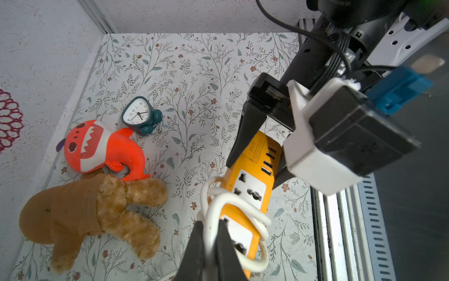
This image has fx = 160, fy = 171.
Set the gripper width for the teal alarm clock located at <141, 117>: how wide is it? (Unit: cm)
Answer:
9.7
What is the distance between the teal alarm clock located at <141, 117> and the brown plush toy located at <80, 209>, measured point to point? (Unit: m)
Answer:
0.226
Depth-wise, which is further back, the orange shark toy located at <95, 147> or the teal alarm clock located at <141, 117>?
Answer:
teal alarm clock
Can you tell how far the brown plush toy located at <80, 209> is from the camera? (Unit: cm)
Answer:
30.2
